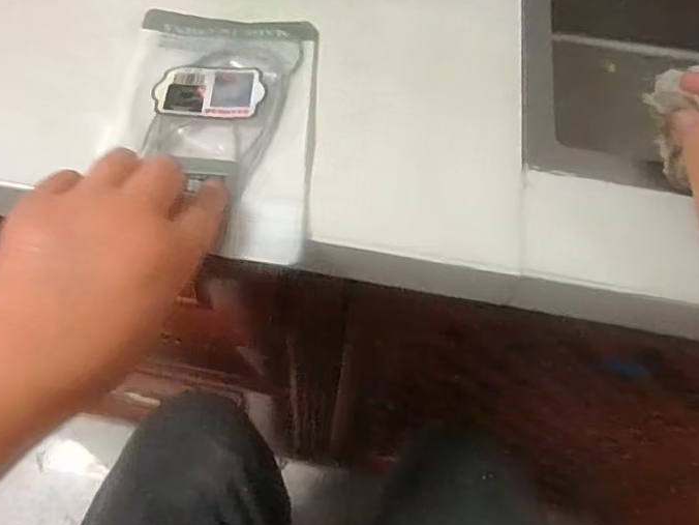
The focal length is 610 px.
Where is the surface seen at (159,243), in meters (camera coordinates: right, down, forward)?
(-0.091, -0.010, 0.285)

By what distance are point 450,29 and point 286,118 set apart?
0.519 feet

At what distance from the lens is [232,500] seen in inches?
23.58

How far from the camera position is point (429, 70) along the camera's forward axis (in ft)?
1.468

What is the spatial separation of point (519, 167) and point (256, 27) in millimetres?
219

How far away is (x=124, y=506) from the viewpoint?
56.7cm

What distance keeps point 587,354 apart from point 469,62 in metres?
0.271

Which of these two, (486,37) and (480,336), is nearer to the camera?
(486,37)

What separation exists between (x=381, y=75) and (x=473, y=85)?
0.066 metres

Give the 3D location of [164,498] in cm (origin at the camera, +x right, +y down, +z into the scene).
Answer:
(-17.2, 21.3, 57.8)

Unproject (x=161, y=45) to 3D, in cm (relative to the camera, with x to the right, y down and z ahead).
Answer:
(-13.9, -16.1, 42.8)

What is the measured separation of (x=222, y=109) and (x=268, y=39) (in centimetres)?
7.7

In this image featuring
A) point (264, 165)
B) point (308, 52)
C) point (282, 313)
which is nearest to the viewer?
point (264, 165)

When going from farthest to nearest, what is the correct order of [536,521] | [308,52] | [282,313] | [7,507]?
[7,507], [282,313], [536,521], [308,52]

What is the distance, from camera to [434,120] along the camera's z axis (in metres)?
0.426

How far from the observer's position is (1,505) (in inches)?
41.13

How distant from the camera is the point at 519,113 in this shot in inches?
16.56

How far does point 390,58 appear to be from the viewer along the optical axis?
1.479ft

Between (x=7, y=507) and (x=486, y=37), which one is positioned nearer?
(x=486, y=37)

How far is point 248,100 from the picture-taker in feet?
1.328

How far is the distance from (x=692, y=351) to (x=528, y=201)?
0.232 metres

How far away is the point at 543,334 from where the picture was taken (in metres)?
0.555

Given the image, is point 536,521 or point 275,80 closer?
point 275,80
